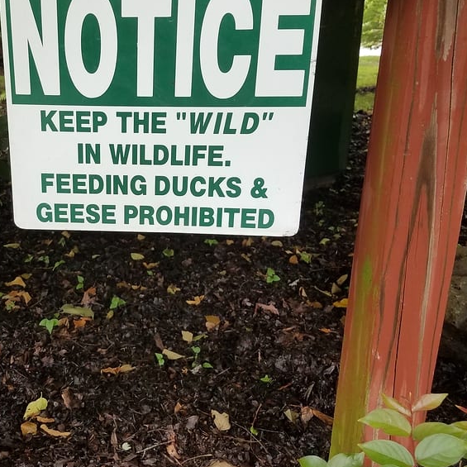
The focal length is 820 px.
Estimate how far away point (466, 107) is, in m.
0.985
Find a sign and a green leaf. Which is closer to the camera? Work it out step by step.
Sign: pixel (160, 97), depth ≈ 103.9 cm
Green leaf: pixel (440, 450), depth ≈ 76.6 cm
Comparison: 76.6 < 103.9
Closer: green leaf
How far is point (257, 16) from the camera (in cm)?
99.2
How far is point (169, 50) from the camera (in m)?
1.016
